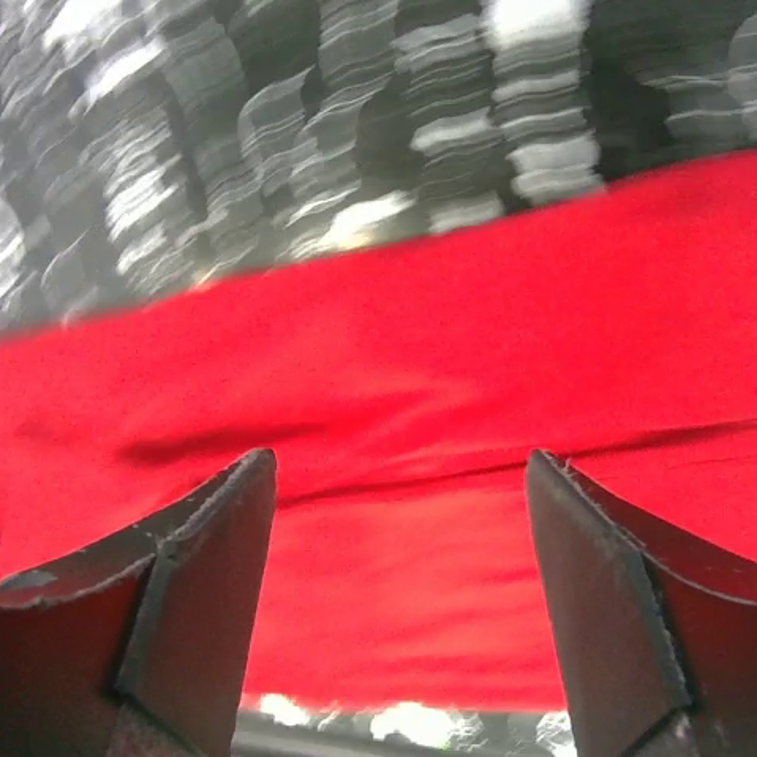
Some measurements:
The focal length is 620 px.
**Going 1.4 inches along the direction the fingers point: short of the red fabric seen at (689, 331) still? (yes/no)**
Yes.

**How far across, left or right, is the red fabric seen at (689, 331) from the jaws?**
11.1 centimetres to the right.

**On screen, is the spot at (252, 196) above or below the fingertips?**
Above.

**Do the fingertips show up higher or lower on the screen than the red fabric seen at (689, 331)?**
Lower.

